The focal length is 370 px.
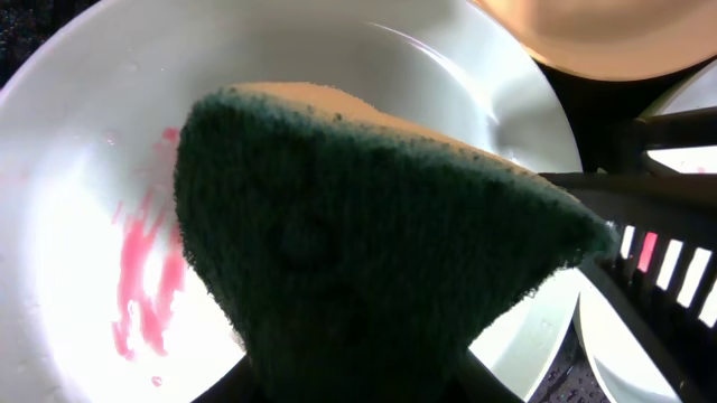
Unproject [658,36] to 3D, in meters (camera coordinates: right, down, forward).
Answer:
(0.109, -0.061, 0.133)

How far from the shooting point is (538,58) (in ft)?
0.395

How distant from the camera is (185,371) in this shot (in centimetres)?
12.4

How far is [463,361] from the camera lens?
0.065m

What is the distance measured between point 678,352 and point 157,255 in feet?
0.460

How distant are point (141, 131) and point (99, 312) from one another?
0.059 m

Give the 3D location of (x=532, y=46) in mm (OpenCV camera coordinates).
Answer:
(57, -52, 120)

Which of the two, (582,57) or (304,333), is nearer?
(304,333)

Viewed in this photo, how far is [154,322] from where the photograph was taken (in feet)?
0.386

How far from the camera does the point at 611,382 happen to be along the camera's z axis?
0.177m

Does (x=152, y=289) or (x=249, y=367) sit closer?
(x=249, y=367)

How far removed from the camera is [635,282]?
92mm

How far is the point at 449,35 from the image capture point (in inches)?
4.46

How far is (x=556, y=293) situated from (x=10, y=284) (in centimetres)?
18.5

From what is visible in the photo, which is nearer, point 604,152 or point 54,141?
point 54,141

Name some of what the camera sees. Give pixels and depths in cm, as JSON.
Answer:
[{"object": "blue-green plate", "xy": [78, 224], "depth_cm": 10.5}, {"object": "green-and-yellow sponge", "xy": [359, 246], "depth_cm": 5.3}]

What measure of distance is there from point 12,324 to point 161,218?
51 millimetres

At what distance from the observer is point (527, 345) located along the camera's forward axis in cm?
15.0
